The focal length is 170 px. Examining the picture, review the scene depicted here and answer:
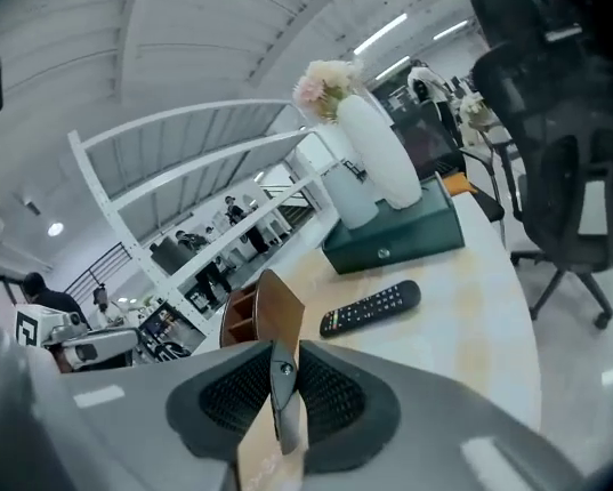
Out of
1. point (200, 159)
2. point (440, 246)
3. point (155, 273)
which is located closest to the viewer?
point (440, 246)

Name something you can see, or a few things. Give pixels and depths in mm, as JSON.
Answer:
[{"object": "remote", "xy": [371, 308], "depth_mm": 221}]

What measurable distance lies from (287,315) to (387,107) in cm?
565.3

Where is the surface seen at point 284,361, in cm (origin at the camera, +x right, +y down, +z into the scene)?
(-1.2, 7.2, 9.3)

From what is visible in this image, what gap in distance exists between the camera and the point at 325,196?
7.318ft

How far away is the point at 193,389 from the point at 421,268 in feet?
0.97

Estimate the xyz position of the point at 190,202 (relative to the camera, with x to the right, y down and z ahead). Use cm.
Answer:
(-90.4, -35.0, 116.6)

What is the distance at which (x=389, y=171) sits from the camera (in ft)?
0.88

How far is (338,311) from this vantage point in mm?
263

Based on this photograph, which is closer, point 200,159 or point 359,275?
point 359,275

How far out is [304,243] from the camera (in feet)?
4.35

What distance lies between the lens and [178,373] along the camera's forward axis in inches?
1.78

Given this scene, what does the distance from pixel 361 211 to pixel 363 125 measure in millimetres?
157

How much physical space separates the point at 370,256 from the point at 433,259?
106 mm

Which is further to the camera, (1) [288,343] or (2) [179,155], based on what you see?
(2) [179,155]

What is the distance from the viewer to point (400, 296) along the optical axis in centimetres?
20.4

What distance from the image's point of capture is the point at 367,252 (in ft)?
1.02

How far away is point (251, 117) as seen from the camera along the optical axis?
1.44 meters
